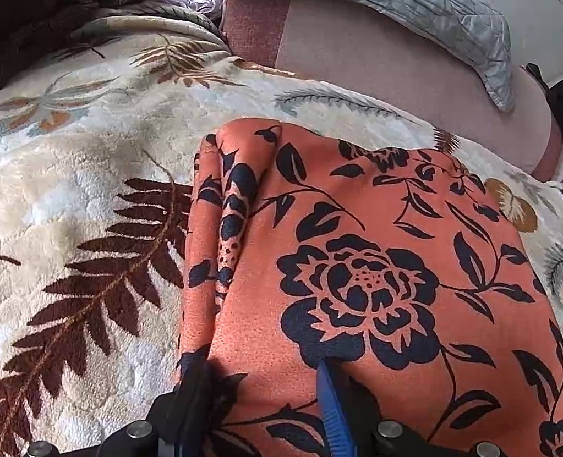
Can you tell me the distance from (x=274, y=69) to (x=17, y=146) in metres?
0.390

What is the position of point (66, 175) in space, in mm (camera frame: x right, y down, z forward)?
(-124, -35, 168)

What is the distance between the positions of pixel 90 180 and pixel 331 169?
142mm

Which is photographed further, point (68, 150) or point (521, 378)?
point (68, 150)

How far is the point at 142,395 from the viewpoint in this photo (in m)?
0.118

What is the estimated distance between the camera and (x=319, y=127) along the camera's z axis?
13.79 inches

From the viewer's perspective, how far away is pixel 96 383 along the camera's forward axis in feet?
0.368

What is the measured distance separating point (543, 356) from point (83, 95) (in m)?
0.413

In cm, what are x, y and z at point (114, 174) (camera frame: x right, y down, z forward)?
(-10.2, -3.7, 19.0)

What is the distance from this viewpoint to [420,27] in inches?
16.88

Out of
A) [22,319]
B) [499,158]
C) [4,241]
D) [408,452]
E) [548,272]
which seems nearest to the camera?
[408,452]

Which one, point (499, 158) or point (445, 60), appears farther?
point (499, 158)

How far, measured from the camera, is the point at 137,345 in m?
0.133

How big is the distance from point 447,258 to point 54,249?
20.8 centimetres

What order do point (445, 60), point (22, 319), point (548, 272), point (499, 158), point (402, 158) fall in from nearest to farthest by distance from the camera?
point (22, 319)
point (402, 158)
point (548, 272)
point (445, 60)
point (499, 158)

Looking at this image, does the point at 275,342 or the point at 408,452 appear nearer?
the point at 408,452

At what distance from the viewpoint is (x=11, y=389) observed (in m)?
0.094

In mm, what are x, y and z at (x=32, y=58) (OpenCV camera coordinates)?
(-298, -229, 297)

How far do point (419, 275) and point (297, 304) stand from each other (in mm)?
67

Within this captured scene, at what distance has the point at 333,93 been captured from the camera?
448 millimetres

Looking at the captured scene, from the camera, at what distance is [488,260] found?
18.1 centimetres

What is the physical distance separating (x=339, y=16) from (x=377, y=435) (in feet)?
1.845

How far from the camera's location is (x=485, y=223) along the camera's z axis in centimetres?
20.8
